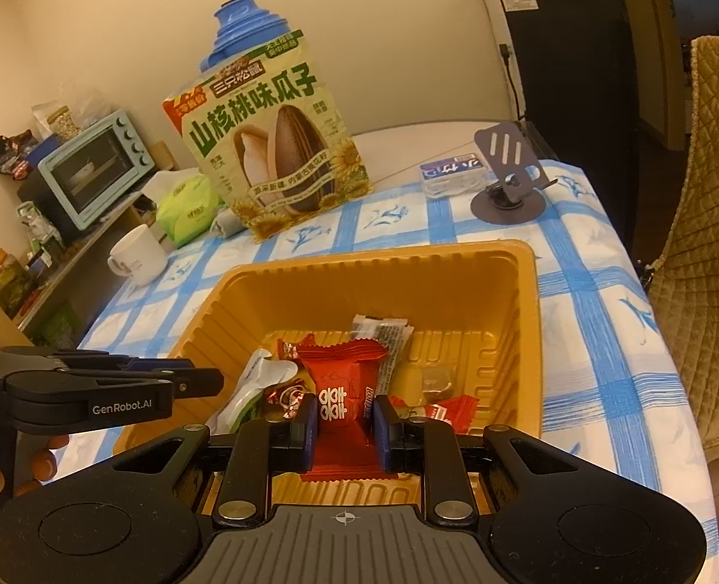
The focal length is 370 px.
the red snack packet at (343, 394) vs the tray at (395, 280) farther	The tray
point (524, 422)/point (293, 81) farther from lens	Point (293, 81)
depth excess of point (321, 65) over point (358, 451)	33.0 in
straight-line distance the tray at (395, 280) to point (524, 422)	6.1 in
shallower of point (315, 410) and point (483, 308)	Point (315, 410)
